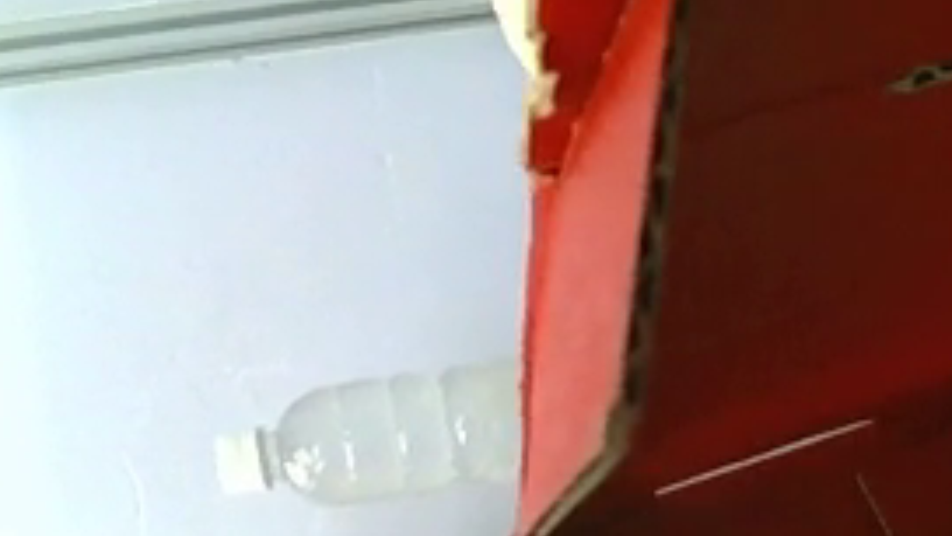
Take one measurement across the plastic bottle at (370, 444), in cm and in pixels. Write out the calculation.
True span ≈ 5.8 cm
Endpoints: (362, 384), (378, 498)
Apparent span = sqrt((378 - 362)^2 + (498 - 384)^2) = 115 px
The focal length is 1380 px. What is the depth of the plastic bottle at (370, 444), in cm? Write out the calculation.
Depth = focal length * true span / apparent span = 1380 * 5.8 / 115 = 69.6 cm
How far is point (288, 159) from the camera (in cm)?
91.9
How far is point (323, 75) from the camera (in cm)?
92.9
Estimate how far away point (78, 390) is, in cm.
88.8
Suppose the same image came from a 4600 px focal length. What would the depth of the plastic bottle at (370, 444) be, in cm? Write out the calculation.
Depth = focal length * true span / apparent span = 4600 * 5.8 / 115 = 232.0 cm
